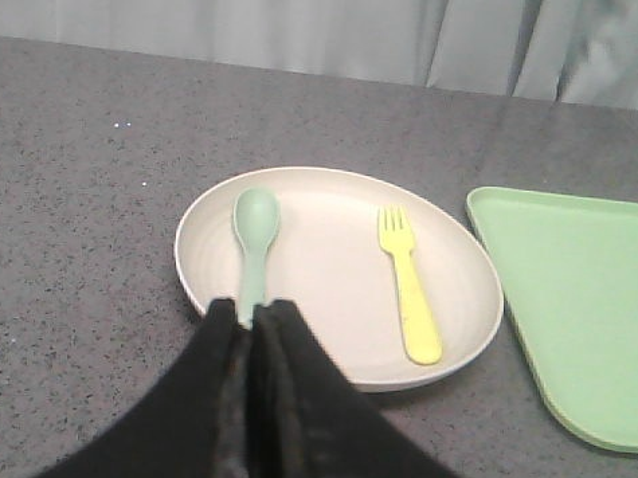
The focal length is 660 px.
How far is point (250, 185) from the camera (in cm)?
52.2
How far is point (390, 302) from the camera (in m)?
0.46
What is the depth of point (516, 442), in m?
0.38
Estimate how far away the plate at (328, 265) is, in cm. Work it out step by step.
Physical size ~ 22.3 cm
Edges: (194, 200), (490, 340)
Size in pixels = sqrt((490 - 194)**2 + (340 - 200)**2) = 327 px
Depth = focal length * physical size / size in pixels = 660 * 22.3 / 327 = 45.0 cm
